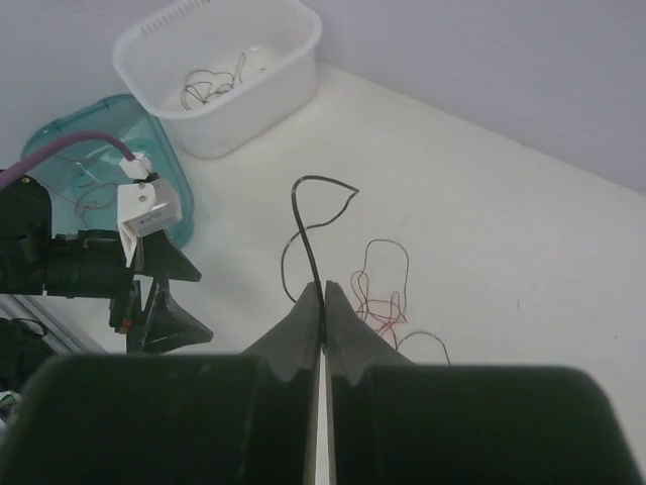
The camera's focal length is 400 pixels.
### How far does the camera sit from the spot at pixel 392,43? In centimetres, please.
73.4cm

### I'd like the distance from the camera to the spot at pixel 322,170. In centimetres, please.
75.2cm

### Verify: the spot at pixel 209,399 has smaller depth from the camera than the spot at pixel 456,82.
yes

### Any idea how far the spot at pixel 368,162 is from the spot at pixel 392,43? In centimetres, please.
21.8cm

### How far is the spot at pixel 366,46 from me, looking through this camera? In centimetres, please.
77.5cm

